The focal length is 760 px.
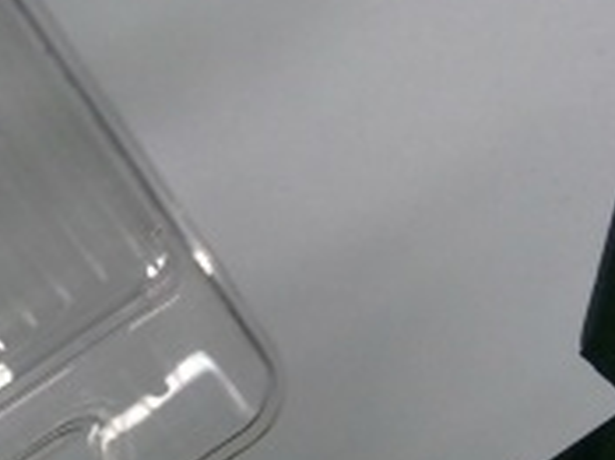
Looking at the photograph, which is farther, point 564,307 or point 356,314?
point 564,307

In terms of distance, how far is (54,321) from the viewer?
0.176 m

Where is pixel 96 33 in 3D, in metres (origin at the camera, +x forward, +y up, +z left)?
(0.165, 0.044, 0.047)

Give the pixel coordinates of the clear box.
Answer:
[12,272]

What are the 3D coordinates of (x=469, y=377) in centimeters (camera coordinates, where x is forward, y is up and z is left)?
(22.1, -4.1, -4.4)

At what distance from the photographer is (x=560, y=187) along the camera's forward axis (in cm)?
21.6

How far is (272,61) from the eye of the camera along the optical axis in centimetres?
18.1

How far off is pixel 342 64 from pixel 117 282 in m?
0.075

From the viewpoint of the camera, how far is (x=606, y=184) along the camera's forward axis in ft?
0.726

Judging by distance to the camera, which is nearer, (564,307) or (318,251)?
(318,251)

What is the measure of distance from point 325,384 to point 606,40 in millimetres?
114

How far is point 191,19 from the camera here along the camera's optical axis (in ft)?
0.565

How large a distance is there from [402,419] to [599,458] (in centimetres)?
15.7

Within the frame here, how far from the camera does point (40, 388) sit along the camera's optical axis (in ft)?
0.587

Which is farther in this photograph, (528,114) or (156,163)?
(528,114)

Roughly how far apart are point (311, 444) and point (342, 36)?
4.22 inches

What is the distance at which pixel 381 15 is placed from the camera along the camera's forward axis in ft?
0.616

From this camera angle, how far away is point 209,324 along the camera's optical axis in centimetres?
19.1
